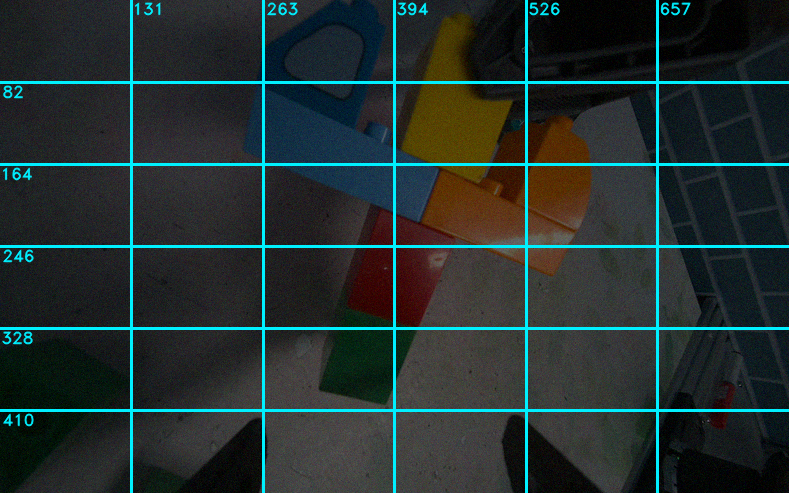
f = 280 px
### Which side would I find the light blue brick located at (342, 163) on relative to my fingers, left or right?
left

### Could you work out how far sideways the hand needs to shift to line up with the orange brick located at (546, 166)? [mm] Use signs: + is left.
-58

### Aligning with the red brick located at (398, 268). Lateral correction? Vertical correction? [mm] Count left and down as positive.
[-5, -40]

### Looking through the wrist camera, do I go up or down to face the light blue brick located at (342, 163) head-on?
up

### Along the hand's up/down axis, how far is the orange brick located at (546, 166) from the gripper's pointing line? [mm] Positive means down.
-73

